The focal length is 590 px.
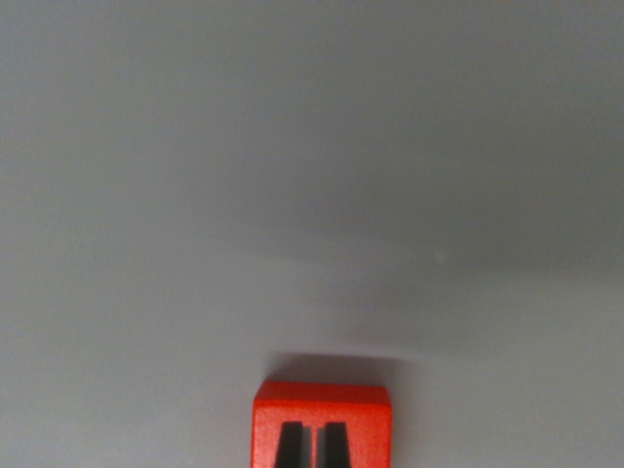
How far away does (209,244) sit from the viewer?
0.680ft

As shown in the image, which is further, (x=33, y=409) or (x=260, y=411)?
(x=33, y=409)

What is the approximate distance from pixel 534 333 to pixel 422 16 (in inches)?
4.48

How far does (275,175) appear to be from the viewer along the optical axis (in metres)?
0.20

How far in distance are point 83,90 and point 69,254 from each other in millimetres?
57

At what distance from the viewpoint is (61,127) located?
208 millimetres

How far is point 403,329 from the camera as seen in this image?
0.21 metres

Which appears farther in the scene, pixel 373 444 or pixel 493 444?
pixel 493 444

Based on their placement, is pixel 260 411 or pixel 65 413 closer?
pixel 260 411

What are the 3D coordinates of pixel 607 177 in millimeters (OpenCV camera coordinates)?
(97, -21, 201)

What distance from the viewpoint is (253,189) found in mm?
206

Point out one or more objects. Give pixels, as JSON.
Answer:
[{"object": "red block", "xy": [322, 419]}]

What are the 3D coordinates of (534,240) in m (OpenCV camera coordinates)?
(0.074, 0.000, 0.203)

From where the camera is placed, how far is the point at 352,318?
0.21 meters

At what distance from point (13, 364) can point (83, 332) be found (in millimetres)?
28

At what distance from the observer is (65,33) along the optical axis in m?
0.21

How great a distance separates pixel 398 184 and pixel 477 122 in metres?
0.03

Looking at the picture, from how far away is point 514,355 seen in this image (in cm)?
20.4
